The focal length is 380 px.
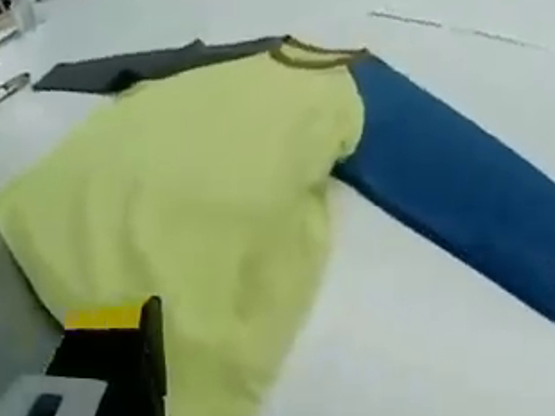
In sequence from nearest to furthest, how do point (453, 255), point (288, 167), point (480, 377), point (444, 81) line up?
point (480, 377)
point (453, 255)
point (288, 167)
point (444, 81)

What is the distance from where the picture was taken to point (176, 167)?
1.123 feet

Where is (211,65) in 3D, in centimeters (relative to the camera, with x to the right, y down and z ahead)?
(-9.5, -18.4, 48.0)

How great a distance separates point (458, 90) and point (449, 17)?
241mm

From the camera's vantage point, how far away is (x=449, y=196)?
0.864 ft

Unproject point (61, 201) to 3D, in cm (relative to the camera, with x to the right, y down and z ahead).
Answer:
(-21.7, 0.5, 33.7)

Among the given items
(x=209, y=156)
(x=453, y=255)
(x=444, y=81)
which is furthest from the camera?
(x=444, y=81)

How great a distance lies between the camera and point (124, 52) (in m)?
0.581

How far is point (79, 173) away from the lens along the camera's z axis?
36.4cm

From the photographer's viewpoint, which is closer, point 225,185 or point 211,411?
point 211,411

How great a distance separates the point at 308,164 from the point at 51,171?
11.52 inches

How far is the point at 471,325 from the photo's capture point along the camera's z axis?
0.195 metres

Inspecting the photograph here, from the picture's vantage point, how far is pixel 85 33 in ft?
2.397

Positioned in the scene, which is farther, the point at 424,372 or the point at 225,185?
the point at 225,185

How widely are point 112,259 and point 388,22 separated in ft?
1.640

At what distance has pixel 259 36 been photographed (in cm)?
53.3

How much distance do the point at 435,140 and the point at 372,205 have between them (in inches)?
3.65

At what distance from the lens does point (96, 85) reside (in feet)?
1.665

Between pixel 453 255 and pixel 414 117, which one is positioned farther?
pixel 414 117

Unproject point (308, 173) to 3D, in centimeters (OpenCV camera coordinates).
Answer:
(2.4, -2.8, 29.9)

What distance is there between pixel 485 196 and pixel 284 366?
0.189m

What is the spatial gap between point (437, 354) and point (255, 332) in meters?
0.103

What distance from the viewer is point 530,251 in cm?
21.4
